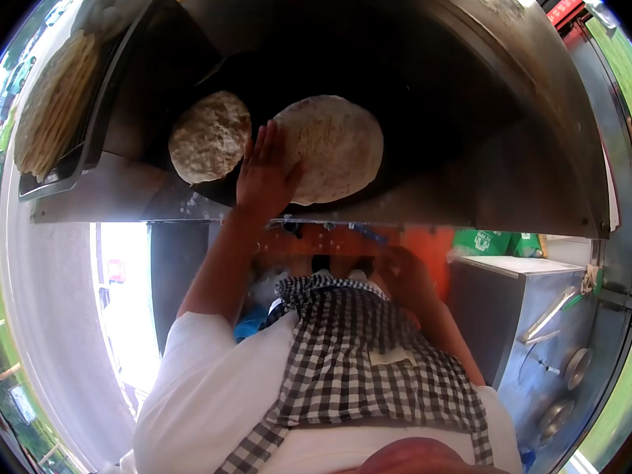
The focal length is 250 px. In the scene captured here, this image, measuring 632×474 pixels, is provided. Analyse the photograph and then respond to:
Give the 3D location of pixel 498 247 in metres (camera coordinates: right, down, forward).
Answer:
(1.235, 0.049, 1.319)

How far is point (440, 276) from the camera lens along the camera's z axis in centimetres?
145.6

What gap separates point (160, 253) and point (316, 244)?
2.488ft

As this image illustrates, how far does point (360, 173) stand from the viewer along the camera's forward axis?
426mm

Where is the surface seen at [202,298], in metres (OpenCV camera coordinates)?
(-0.172, 0.090, 0.332)

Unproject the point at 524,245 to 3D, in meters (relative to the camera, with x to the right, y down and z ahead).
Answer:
(1.296, 0.032, 1.117)

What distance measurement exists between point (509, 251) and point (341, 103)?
1530 mm

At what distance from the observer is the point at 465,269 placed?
1.05 metres

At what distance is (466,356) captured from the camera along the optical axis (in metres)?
0.33

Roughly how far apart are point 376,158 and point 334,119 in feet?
0.35

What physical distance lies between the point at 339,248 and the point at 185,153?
0.88 meters

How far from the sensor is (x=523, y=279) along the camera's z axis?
59.0 centimetres

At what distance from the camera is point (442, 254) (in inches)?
55.03

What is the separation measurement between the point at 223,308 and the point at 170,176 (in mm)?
366

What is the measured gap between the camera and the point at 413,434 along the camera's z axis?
134mm

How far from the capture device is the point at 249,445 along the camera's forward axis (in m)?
0.12

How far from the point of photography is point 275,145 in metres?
0.40
